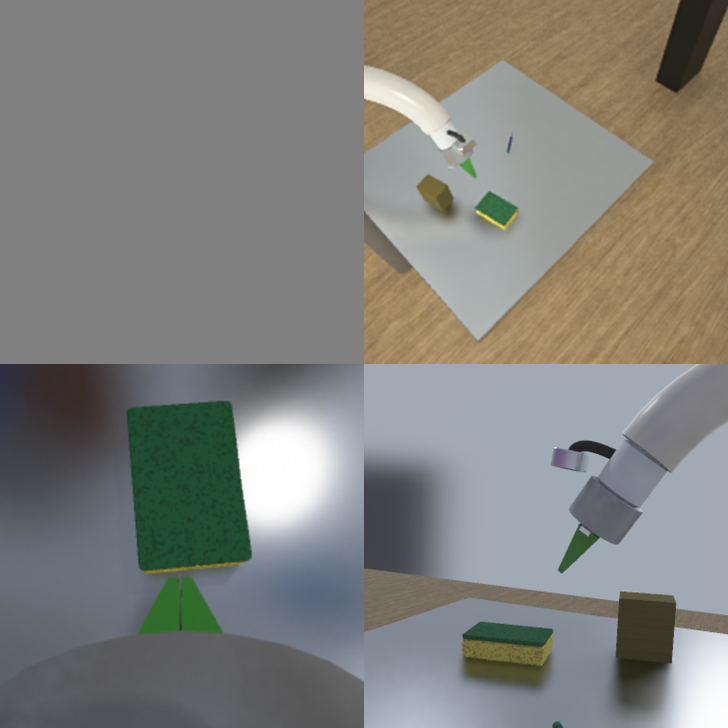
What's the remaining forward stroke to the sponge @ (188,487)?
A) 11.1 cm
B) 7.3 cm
A
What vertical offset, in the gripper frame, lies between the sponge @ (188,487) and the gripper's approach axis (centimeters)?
0.5 cm up
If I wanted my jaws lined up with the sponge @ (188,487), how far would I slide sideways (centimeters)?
0.6 cm to the right
